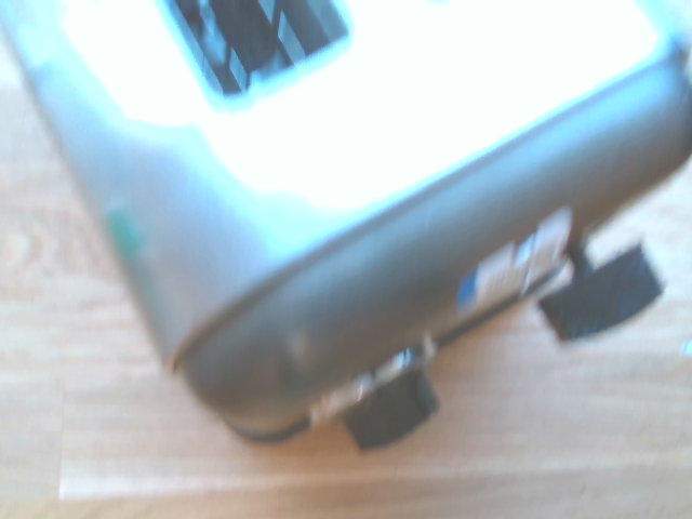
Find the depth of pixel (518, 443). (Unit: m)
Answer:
approx. 0.292 m
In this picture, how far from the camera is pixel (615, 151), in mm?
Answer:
approx. 153 mm
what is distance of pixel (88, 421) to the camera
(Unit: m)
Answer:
approx. 0.280 m
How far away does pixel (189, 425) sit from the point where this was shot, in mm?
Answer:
approx. 282 mm
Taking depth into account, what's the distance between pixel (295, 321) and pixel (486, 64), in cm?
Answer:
approx. 7.3 cm
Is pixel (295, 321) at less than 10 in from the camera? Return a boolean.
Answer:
true
